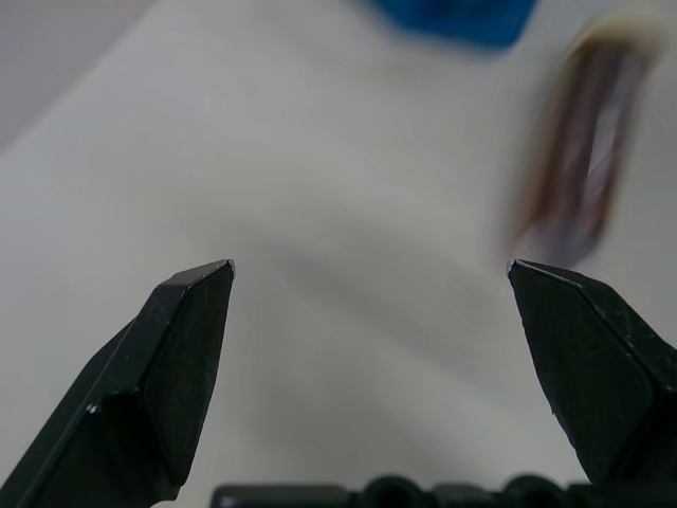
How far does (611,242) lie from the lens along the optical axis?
157 millimetres

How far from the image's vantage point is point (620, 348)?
0.064 m

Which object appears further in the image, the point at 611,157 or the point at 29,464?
the point at 611,157

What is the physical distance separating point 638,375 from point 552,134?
14.1 centimetres

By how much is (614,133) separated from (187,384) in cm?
17.2

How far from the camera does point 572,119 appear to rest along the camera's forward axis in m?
0.163

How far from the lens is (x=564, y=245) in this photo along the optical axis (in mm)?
151

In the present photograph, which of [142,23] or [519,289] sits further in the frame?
[142,23]

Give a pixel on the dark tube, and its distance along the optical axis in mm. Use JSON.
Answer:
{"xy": [582, 159], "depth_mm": 156}

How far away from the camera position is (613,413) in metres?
0.066

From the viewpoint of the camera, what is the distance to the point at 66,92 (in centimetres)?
25.4

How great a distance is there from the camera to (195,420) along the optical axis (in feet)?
0.243

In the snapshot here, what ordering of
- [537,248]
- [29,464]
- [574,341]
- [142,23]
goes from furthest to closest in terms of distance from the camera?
[142,23], [537,248], [574,341], [29,464]

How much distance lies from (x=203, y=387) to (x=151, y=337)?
20mm

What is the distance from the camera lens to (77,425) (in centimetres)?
5.5

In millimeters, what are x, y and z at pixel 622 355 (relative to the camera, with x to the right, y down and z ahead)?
(45, 16, 64)

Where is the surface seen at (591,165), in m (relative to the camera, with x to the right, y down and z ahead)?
(0.097, -0.034, 0.155)

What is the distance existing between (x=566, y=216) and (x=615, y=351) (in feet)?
0.319
